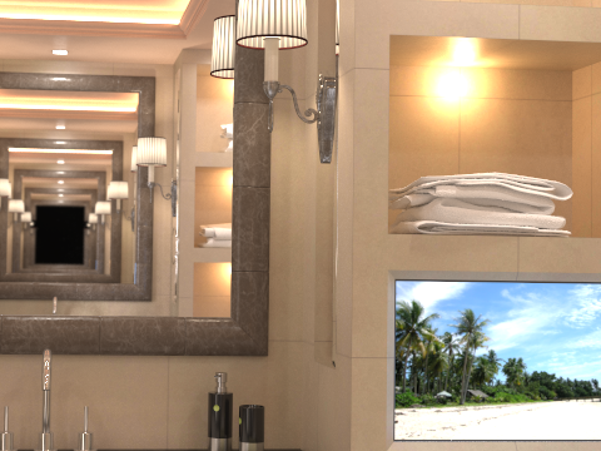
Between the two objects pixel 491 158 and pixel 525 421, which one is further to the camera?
pixel 491 158

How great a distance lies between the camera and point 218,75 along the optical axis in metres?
2.90

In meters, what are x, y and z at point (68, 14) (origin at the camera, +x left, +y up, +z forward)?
(0.60, 0.55, 2.82)

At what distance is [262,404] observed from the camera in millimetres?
2922

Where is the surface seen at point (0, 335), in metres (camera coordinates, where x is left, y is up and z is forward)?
(0.76, -0.28, 2.74)

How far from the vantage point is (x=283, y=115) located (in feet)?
9.70

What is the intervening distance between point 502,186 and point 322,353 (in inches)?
23.0

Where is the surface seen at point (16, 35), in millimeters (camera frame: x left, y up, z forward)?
(727, 489, 2794)

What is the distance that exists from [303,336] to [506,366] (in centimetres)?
59

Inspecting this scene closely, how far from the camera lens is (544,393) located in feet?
8.47

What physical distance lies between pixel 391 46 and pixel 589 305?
74cm

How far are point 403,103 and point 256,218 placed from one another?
481 millimetres

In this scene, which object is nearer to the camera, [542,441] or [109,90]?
[542,441]

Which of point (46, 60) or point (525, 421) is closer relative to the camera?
point (525, 421)

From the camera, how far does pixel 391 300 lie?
8.20 feet

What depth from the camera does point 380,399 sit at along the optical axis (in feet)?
8.14

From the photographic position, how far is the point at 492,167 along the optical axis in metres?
2.95

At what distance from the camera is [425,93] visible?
2916 mm

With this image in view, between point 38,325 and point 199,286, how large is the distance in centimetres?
43

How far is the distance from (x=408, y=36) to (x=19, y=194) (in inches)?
41.3

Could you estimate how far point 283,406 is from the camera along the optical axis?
2.93 meters
